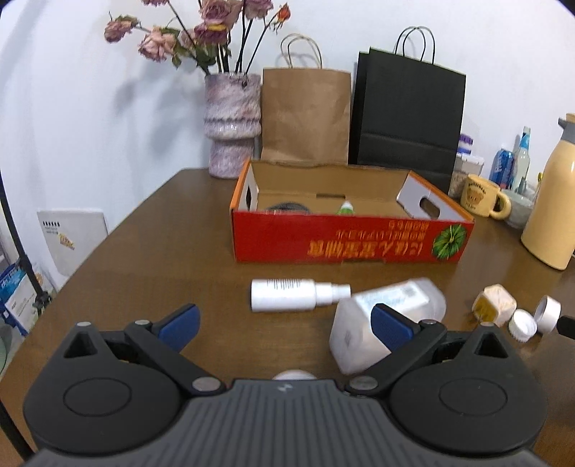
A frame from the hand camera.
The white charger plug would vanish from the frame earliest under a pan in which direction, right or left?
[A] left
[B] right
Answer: A
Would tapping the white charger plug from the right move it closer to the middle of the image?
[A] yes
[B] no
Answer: A
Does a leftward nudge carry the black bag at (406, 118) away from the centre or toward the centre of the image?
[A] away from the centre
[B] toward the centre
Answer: B
